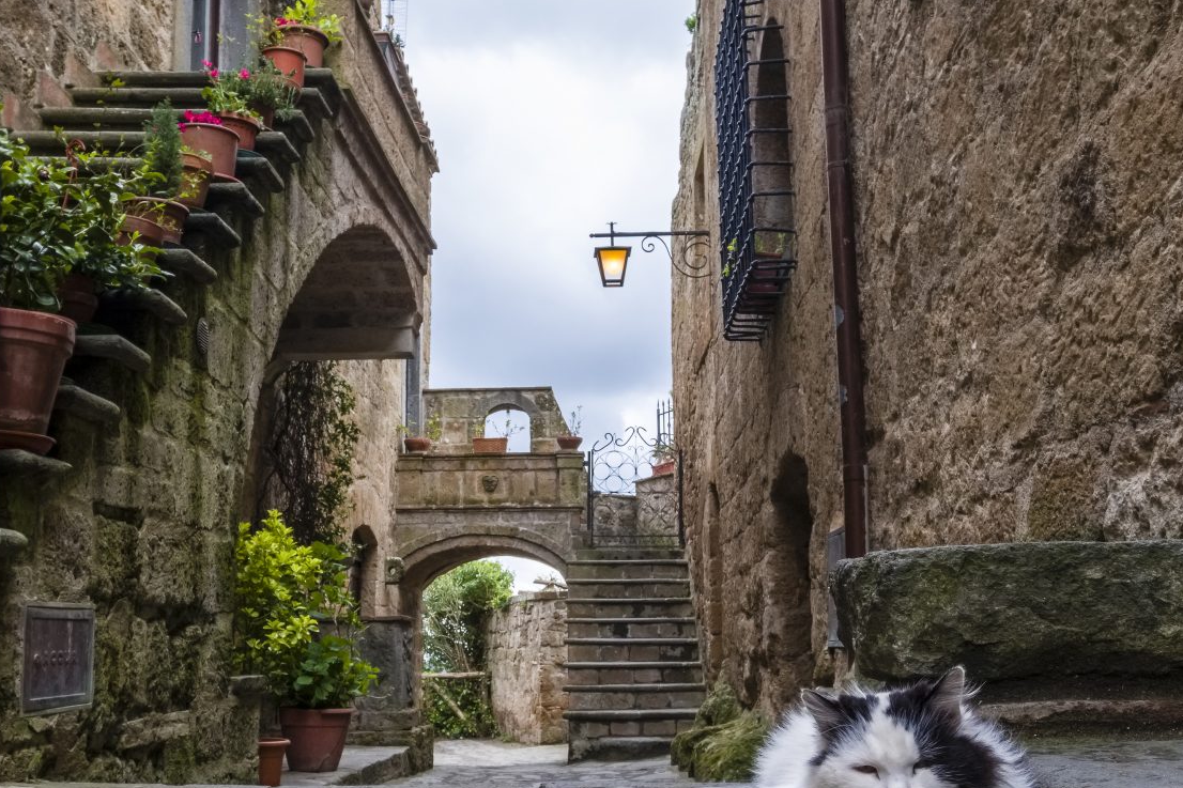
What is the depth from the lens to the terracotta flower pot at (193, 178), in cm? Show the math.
Edge pixels: (197, 151), (191, 211)
True size across the view ≈ 24.9 cm
Size in the image = sqrt((197 - 191)^2 + (211 - 151)^2) = 60 px
Focal length ≈ 1420 px
Depth = focal length * true size / size in the image = 1420 * 24.9 / 60 = 589.3 cm
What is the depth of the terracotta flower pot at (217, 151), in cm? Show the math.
Edge pixels: (215, 120), (215, 180)
True size across the view ≈ 26.3 cm
Size in the image = 180 - 120 = 60 px
Depth = focal length * true size / size in the image = 1420 * 26.3 / 60 = 622.4 cm
